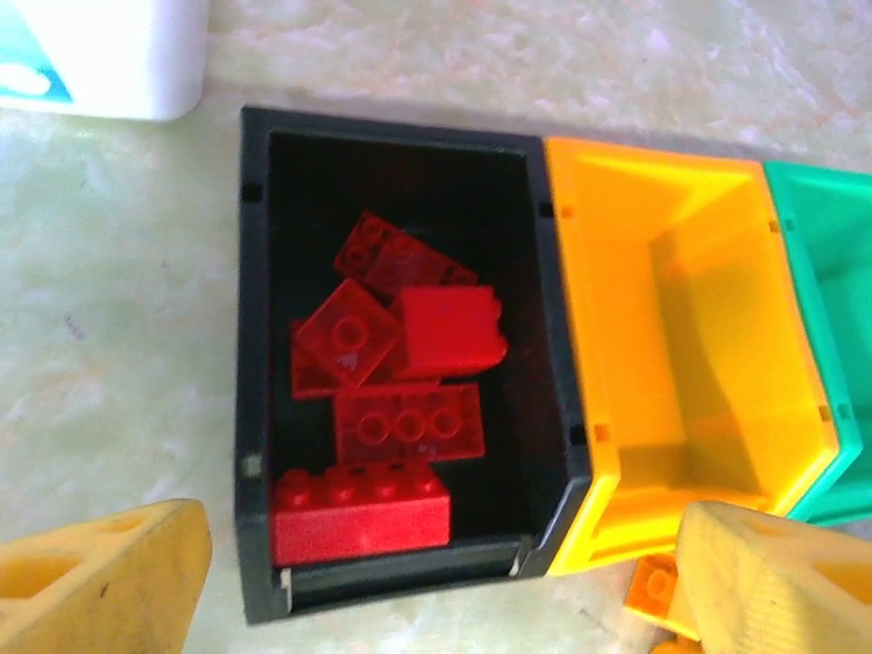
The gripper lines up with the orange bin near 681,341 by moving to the right.
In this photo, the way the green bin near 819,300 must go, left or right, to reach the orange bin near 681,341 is left.
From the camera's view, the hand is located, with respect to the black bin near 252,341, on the right.
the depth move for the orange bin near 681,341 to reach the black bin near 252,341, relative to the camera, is closer
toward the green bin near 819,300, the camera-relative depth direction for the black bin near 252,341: farther
